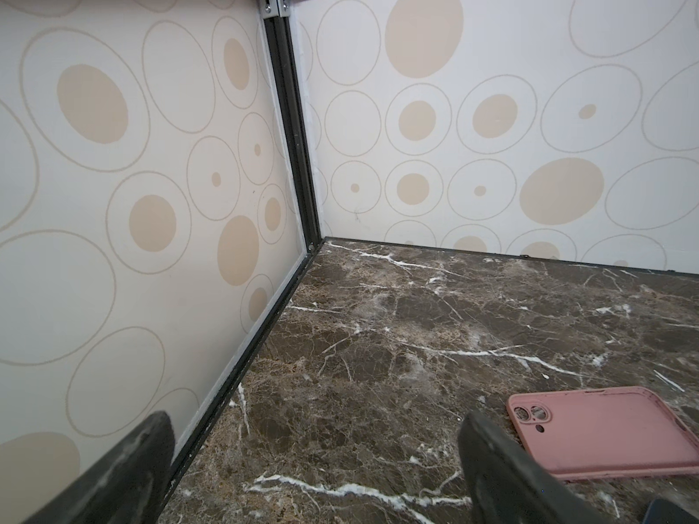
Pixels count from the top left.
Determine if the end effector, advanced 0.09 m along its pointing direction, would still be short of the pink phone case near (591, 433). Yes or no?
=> yes
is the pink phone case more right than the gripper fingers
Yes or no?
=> yes
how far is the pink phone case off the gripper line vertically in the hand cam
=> down 0.186 m
